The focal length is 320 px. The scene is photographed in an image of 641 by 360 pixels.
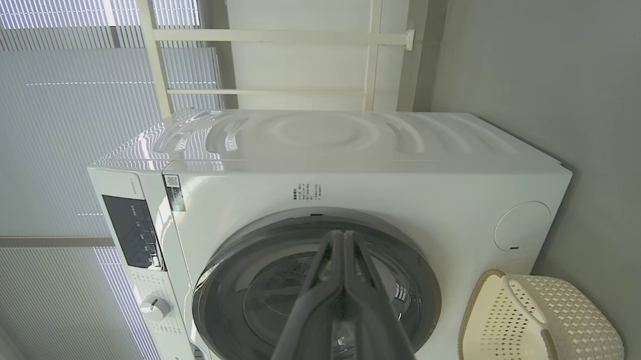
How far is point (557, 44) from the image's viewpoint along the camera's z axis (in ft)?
1.77

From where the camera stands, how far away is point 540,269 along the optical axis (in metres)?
0.59

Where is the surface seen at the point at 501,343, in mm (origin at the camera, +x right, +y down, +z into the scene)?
(374, 339, 614)

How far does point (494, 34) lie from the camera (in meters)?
0.75

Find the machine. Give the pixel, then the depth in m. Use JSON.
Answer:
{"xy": [372, 171], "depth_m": 0.474}

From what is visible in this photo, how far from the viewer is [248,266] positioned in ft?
1.74

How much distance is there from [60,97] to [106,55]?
0.945 feet

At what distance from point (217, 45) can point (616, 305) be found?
50.45 inches

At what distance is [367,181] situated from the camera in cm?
47.6

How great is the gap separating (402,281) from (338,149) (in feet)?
0.85

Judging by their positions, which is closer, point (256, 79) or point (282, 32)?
point (282, 32)

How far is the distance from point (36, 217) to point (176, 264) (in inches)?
58.90

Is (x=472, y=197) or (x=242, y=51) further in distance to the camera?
(x=242, y=51)

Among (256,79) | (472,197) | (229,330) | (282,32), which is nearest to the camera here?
(472,197)

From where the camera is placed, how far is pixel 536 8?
59.9 centimetres

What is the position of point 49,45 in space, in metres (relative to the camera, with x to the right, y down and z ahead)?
(-1.102, -0.548, 1.280)

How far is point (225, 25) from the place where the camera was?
1.16 meters

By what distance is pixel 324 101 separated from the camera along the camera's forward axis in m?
1.20
